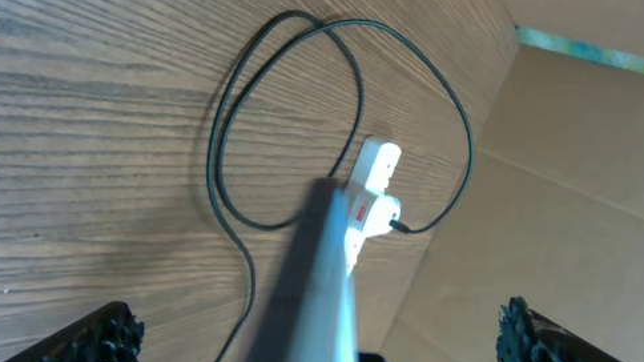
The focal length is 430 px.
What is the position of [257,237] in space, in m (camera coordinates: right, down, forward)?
(-0.063, 0.055, 0.424)

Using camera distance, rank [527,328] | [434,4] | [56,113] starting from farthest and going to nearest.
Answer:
[434,4] → [56,113] → [527,328]

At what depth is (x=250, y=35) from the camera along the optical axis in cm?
31.5

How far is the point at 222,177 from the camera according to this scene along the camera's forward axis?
1.160 feet

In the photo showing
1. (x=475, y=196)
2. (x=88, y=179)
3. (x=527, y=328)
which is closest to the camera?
(x=527, y=328)

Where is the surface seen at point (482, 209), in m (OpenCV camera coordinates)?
(0.301, 0.054, 0.810)

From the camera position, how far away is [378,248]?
0.670 meters

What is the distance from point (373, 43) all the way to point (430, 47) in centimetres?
12.8

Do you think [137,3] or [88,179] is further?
[88,179]

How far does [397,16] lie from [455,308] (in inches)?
23.04

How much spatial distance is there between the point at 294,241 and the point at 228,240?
10.3cm

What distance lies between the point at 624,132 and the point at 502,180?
20.4 cm

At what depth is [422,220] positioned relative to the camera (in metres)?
0.776

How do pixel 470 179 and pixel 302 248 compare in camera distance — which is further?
pixel 470 179

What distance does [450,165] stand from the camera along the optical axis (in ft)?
2.531

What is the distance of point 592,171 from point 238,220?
0.619m

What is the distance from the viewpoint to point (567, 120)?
73.9 centimetres

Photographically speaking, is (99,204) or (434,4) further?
(434,4)

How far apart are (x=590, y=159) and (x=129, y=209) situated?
71.8cm

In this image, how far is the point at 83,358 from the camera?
0.077 meters

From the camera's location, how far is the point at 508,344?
9.5cm

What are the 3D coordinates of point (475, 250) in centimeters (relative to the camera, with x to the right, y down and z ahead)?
(28.8, 13.1, 81.0)

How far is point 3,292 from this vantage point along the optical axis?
10.02 inches
